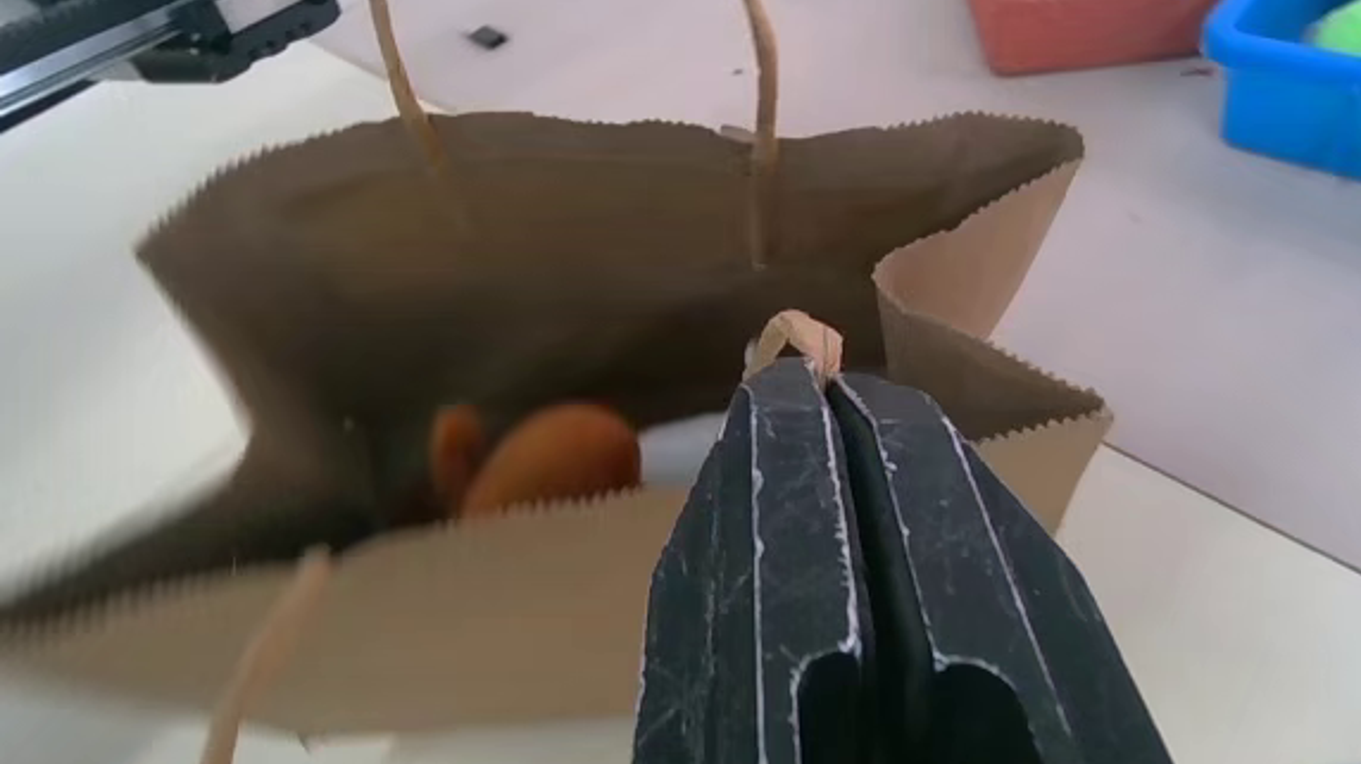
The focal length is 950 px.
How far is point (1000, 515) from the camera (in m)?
0.068
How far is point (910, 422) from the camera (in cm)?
7.7
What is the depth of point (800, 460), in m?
0.072
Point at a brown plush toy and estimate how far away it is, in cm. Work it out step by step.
Location: (567, 451)
Edges: (431, 462), (638, 458)
Span in pixels = √((638 − 431)² + (462 − 458)²) = 207 px
Physical span ≈ 6.2 cm
Distance = focal length × physical span ÷ span in pixels = 950 × 6.2 ÷ 207 = 28.5 cm
